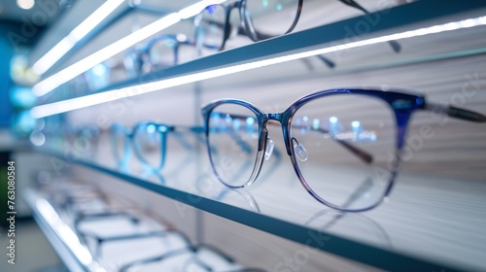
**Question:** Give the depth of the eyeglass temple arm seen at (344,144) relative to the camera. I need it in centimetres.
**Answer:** approximately 25.2 cm

